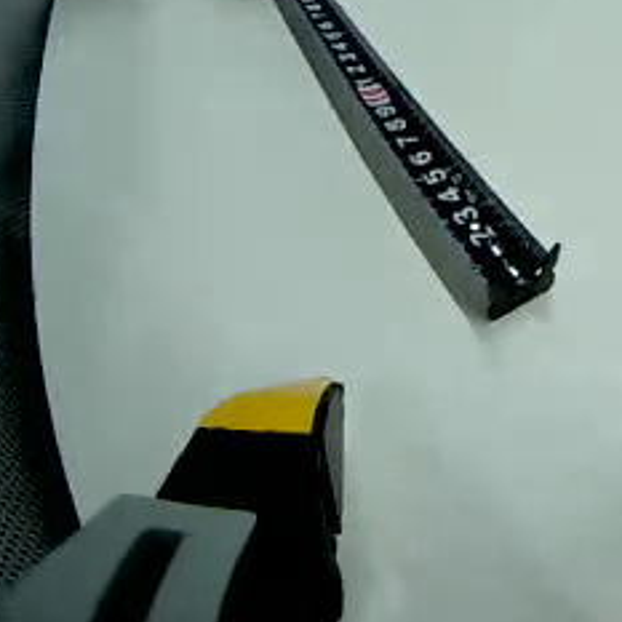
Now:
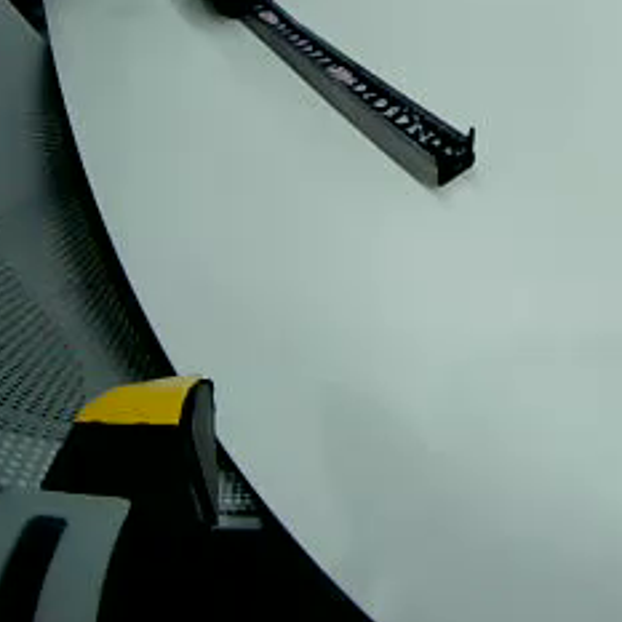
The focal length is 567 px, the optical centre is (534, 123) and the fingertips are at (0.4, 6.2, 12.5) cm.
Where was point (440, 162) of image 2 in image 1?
[495, 288]
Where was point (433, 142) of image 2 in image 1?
[491, 249]
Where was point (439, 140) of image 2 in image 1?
[501, 246]
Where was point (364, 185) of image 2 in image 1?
[382, 278]
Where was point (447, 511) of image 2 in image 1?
out of view
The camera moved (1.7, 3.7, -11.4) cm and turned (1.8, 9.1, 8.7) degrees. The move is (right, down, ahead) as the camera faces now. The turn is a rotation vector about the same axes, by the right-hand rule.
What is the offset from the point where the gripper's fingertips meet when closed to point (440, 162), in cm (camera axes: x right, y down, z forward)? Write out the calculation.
Match in image 1: (495, 288)
Lens distortion: small
Without the rotation = (495, 288) rotated by (-1.8, -9.1, -8.7) degrees = (430, 322)
Shift in y = 322 − 162 = 160 px
Pixels from centre = 322 − 123 = 199 px
Depth = (focal length × move down − pixels from centre × move ahead) ÷ shift = (567 × 3.7 − 199 × (-11.4)) ÷ 160 = (2097.9 − (-2268.6)) ÷ 160 = 4366.5 ÷ 160 = 27.3 cm
Right of the camera = (x − centre x) × depth ÷ focal length = (440 − 534) × 27.3 ÷ 567 = -4.5 cm
Down from the camera = (y − centre y) × depth ÷ focal length = (162 − 123) × 27.3 ÷ 567 = 1.9 cm
From the fingertips = (right, down, depth) − fingertips = (-4.5, 1.9, 27.3) − (0.4, 6.2, 12.5) = (-4.9, -4.3, 14.8) cm
Between the fingers? no
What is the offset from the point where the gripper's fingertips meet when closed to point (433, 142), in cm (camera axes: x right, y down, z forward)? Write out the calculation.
Match in image 1: (491, 249)
Lens distortion: small
Without the rotation = (491, 249) rotated by (-1.8, -9.1, -8.7) degrees = (420, 283)
Shift in y = 283 − 142 = 141 px
Pixels from centre = 283 − 123 = 160 px
Depth = (focal length × move down − pixels from centre × move ahead) ÷ shift = (567 × 3.7 − 160 × (-11.4)) ÷ 141 = (2097.9 − (-1824)) ÷ 141 = 3921.9 ÷ 141 = 27.8 cm
Right of the camera = (x − centre x) × depth ÷ focal length = (433 − 534) × 27.8 ÷ 567 = -5.0 cm
Down from the camera = (y − centre y) × depth ÷ focal length = (142 − 123) × 27.8 ÷ 567 = 0.9 cm
From the fingertips = (right, down, depth) − fingertips = (-5.0, 0.9, 27.8) − (0.4, 6.2, 12.5) = (-5.4, -5.3, 15.3) cm
Between the fingers? no
